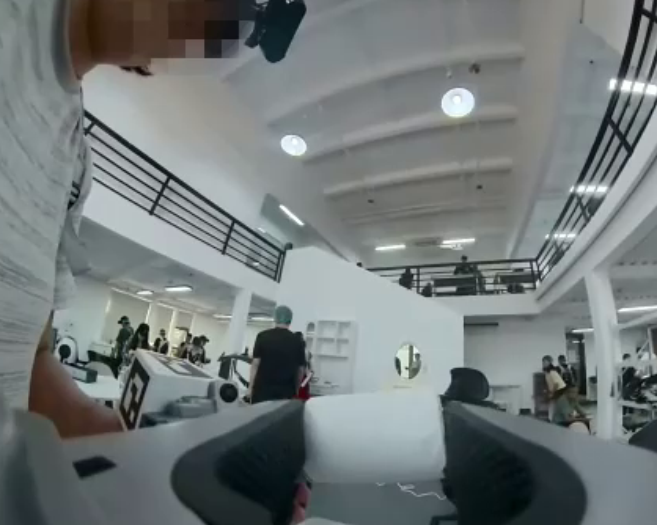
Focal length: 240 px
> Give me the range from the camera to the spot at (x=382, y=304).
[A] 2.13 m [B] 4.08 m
[B]
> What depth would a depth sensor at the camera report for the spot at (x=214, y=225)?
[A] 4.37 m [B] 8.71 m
[A]
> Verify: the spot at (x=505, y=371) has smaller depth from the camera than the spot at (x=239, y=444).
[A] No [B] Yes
[A]
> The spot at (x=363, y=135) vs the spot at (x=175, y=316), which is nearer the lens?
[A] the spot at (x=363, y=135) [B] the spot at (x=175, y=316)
[A]
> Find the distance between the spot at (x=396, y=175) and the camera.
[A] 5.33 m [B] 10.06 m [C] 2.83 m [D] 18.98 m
[A]
